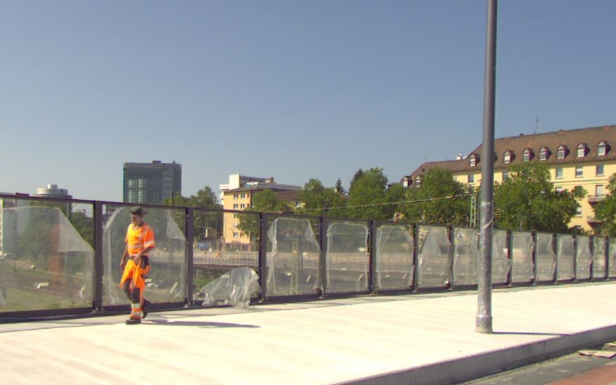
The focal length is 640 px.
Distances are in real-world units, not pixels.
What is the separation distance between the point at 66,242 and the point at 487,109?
6.98 metres

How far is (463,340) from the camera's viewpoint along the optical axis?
946 cm

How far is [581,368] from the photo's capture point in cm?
925

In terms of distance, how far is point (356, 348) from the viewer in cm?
828

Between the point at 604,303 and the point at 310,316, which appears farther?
the point at 604,303

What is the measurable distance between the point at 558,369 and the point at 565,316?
4.55 metres

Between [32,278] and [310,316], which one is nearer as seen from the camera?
[32,278]

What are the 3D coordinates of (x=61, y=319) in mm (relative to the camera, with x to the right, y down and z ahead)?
(-3713, 1828, 9065)

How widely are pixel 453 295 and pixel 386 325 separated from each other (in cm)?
649

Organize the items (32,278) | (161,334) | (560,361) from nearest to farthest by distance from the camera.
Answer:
(161,334), (32,278), (560,361)

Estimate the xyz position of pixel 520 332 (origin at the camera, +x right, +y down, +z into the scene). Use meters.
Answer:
(3.34, 2.18, 10.84)

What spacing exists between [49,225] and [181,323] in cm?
249

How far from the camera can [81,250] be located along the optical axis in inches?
386

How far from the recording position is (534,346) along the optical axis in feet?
32.6

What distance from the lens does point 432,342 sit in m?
9.17

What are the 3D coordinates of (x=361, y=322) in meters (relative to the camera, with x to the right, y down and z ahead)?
(0.86, 2.07, 10.68)

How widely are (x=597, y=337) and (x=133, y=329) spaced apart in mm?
8131

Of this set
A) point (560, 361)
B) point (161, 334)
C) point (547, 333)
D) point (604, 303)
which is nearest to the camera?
point (161, 334)

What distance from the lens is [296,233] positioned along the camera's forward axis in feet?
112

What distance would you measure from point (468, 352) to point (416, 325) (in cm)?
218

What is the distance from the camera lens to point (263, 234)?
43.3ft

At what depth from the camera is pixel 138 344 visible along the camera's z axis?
7.46m
